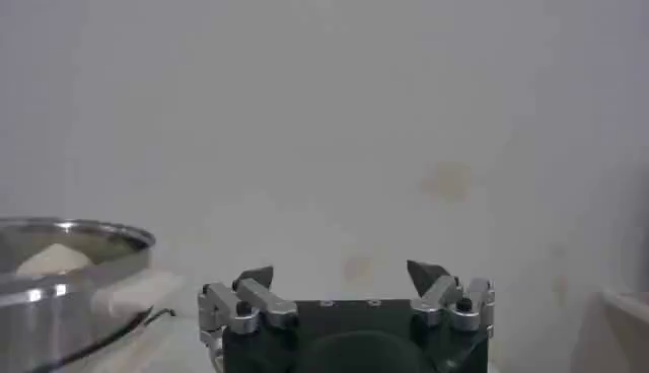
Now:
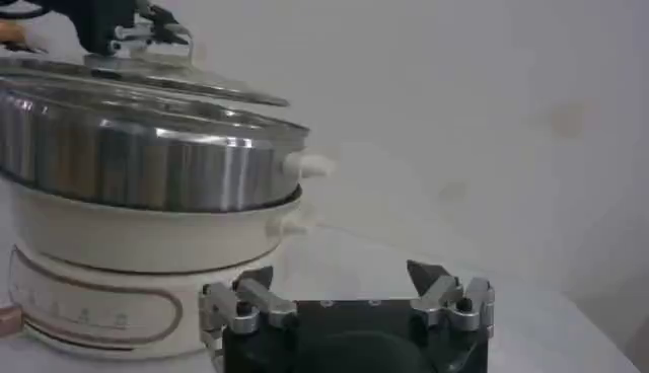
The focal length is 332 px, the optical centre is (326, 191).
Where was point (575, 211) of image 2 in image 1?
[478, 271]
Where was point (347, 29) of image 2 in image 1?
[231, 119]
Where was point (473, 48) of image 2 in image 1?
[351, 126]
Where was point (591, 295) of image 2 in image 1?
[514, 355]
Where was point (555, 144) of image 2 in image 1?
[444, 208]
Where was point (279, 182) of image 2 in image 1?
[84, 328]
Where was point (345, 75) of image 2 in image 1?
[234, 163]
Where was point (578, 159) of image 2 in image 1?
[469, 220]
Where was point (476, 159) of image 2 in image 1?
[374, 232]
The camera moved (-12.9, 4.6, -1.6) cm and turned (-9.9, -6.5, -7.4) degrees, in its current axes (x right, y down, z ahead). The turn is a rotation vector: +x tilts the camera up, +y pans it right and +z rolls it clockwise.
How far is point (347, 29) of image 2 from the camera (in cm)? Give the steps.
Match in image 1: (231, 119)
Lens distortion: small
Corrected for the turn = (231, 119) rotated by (9.9, 6.5, 7.4) degrees = (280, 49)
Parallax in x = 280 - 347 = -67 px
Pixels from centre = 280 - 326 = -46 px
Depth = (focal length * move right - pixels from centre * move ahead) / parallax = (332 * (-12.9) - (-46) * (-1.6)) / (-67) = (-4282.8 - 73.6) / (-67) = -4356.4 / (-67) = 65.0 cm
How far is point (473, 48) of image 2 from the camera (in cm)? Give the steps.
Match in image 1: (351, 126)
Lens distortion: small
Corrected for the turn = (351, 126) rotated by (9.9, 6.5, 7.4) degrees = (404, 69)
Parallax in x = 404 - 473 = -69 px
Pixels from centre = 404 - 326 = 78 px
Depth = (focal length * move right - pixels from centre * move ahead) / parallax = (332 * (-12.9) - 78 * (-1.6)) / (-69) = (-4282.8 - (-124.8)) / (-69) = -4158 / (-69) = 60.3 cm
